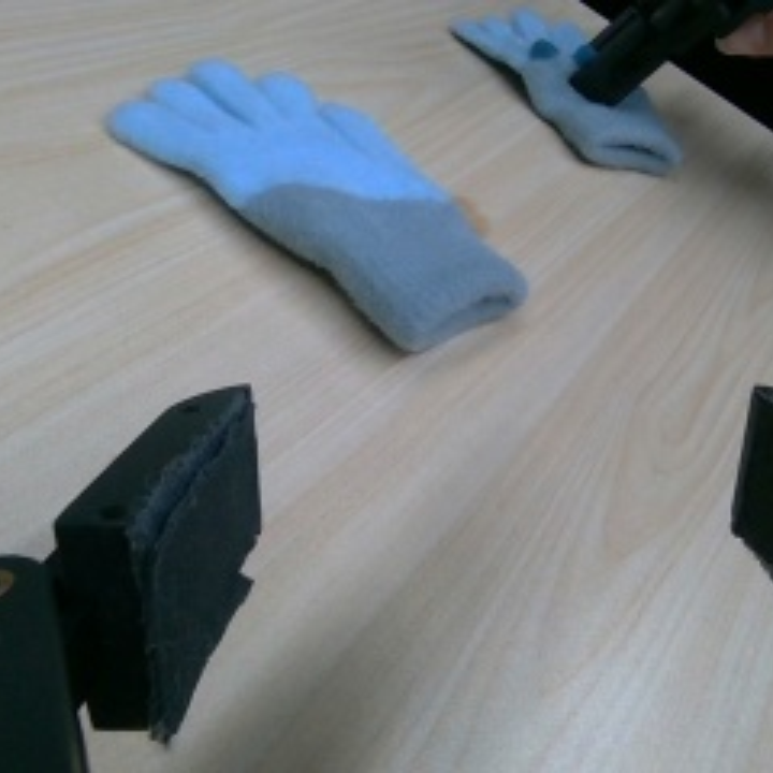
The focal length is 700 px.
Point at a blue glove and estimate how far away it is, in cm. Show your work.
Pixel: (304, 165)
Opposite edges: (179, 81), (498, 316)
Size in pixels = sqrt((498 - 179)^2 + (316 - 81)^2) = 396 px
Actual size ≈ 13.2 cm
Depth = focal length * actual size / size in pixels = 700 * 13.2 / 396 = 23.3 cm
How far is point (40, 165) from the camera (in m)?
0.192
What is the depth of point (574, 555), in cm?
17.6
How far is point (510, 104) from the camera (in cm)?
31.8
